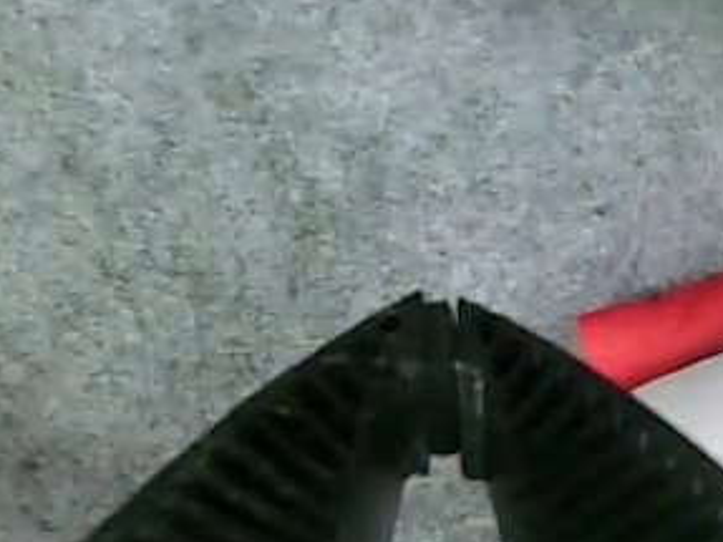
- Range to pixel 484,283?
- 8.3 inches.
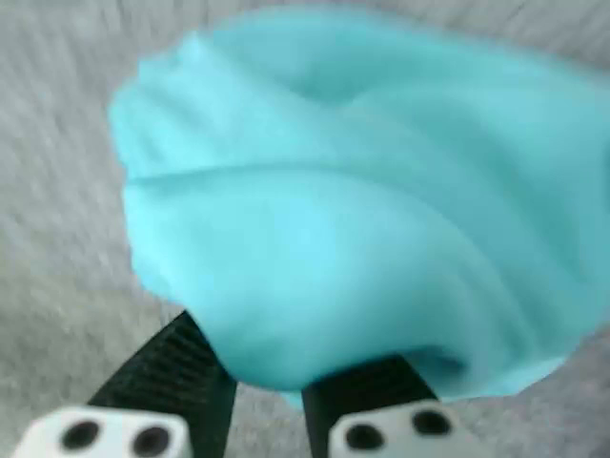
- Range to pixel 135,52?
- 6.5 inches.
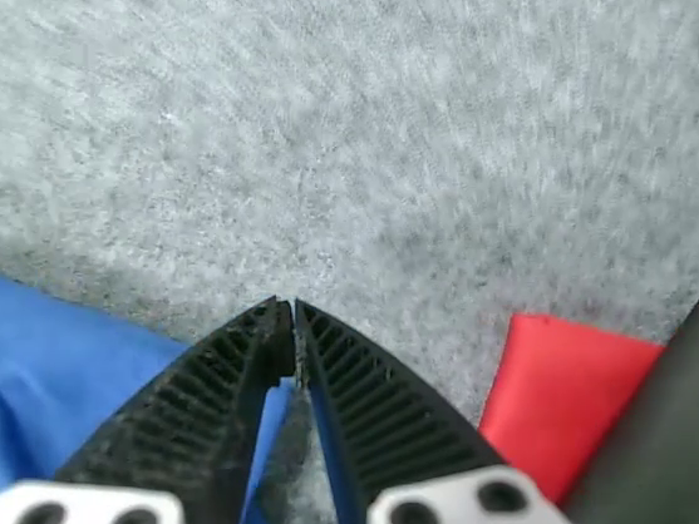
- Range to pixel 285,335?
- 5.0 inches.
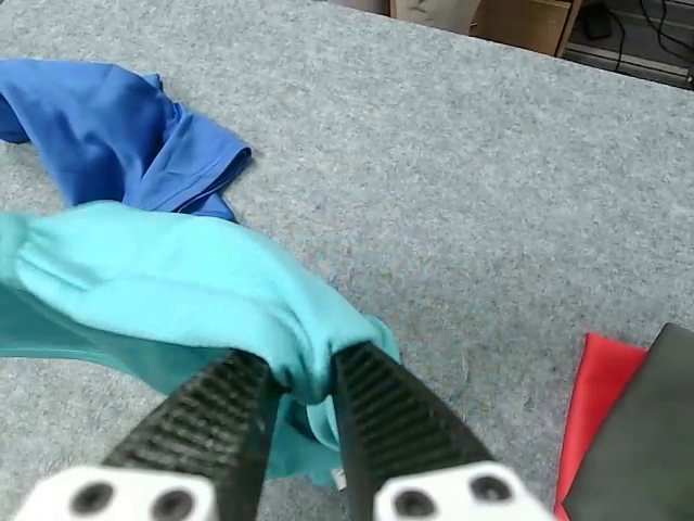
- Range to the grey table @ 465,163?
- 15.5 inches.
